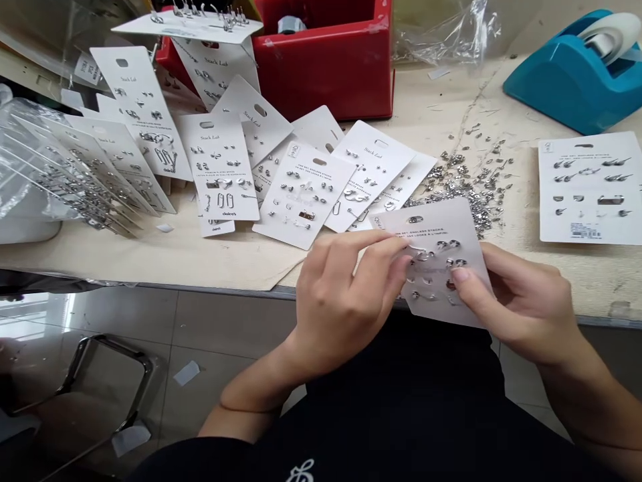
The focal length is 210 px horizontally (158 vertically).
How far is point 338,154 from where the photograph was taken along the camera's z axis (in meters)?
0.210

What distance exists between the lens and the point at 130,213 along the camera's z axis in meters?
0.329

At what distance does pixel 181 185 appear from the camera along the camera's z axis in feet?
1.030

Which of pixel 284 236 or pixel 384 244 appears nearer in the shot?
pixel 384 244

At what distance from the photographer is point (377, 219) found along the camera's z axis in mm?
159

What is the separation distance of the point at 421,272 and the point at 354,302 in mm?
76

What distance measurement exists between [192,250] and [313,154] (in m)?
0.227

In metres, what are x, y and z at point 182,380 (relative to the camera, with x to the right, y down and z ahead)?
(-0.755, 1.034, 1.314)

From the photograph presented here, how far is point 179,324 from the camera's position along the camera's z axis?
4.378ft

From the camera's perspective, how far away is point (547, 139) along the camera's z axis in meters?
0.173

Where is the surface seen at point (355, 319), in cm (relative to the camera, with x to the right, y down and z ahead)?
(2.1, 6.0, 11.9)

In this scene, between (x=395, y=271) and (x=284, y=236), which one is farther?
(x=284, y=236)

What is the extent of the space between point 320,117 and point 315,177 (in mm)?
82

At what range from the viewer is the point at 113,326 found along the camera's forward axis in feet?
4.935

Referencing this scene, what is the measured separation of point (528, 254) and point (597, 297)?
0.253 feet

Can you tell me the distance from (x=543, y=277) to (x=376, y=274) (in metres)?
0.092

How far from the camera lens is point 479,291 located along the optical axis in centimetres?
11.6

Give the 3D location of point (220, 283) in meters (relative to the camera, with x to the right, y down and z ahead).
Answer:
(-0.124, 0.071, 0.292)

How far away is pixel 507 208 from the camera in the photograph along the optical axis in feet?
0.621

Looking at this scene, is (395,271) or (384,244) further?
(395,271)

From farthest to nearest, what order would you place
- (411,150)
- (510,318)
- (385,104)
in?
1. (385,104)
2. (411,150)
3. (510,318)

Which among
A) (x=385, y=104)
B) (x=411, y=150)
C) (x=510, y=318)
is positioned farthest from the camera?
(x=385, y=104)

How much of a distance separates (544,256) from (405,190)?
16.4cm
